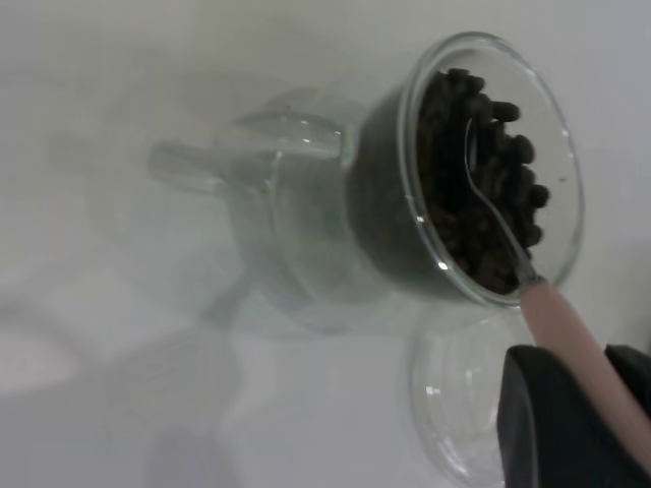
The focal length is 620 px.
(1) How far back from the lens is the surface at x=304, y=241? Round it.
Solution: About 24 cm.
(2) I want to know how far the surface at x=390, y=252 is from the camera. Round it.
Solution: About 20 cm.
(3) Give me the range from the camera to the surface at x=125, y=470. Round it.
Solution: About 19 cm.
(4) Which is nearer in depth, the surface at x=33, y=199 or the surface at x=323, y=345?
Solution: The surface at x=33, y=199.
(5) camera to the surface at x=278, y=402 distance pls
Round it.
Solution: About 23 cm.
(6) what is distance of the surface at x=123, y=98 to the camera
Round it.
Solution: About 21 cm.
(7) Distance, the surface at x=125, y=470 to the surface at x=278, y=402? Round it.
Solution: About 6 cm.
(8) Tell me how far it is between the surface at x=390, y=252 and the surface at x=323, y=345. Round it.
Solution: About 6 cm.
